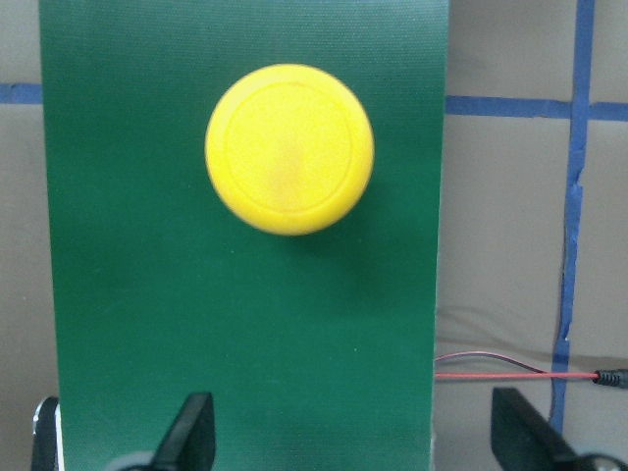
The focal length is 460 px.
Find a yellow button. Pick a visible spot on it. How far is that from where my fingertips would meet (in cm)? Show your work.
Where the fingertips would meet: pixel (349, 399), depth ~ 16.0 cm
Yellow button: pixel (288, 139), depth ~ 12.9 cm
Ahead = object depth - fingertip depth = 12.9 - 16.0 = -3.1 cm
Right of the fingertips ~ -1.9 cm
Down from the fingertips ~ -8.5 cm
Total distance = sqrt(ahead**2 + right**2 + down**2) = sqrt((-3.1)**2 + (-1.9)**2 + (-8.5)**2) = 9.2 cm
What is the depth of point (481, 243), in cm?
25.5
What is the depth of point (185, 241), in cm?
17.3
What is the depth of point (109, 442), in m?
0.181
